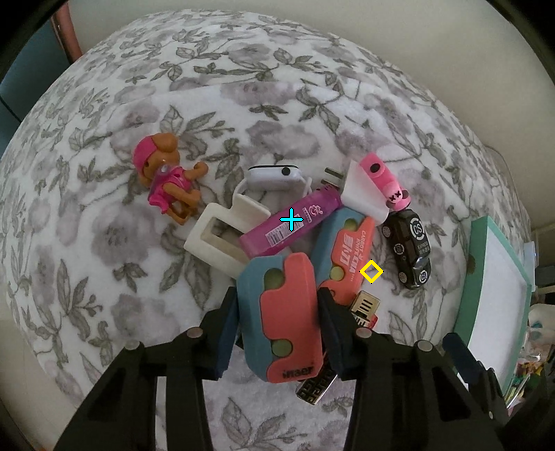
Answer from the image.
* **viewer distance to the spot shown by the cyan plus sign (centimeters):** 12.5
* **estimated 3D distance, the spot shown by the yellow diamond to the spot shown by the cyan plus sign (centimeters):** 8.8
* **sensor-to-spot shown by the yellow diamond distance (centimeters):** 16.3
